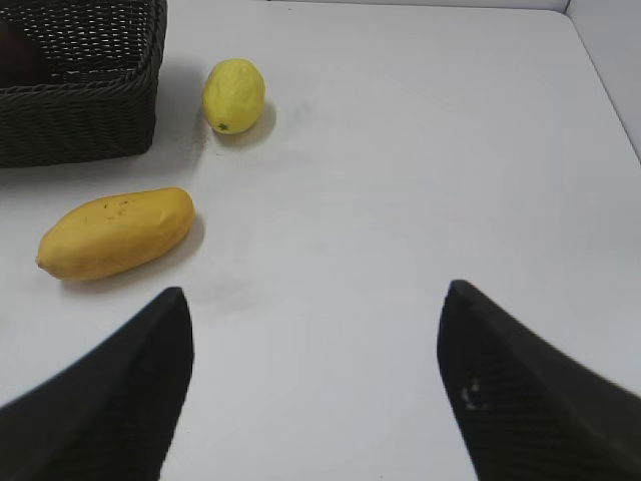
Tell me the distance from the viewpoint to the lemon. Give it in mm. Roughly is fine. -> 463 millimeters
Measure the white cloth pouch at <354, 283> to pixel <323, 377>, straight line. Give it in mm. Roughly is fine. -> No white cloth pouch in this image
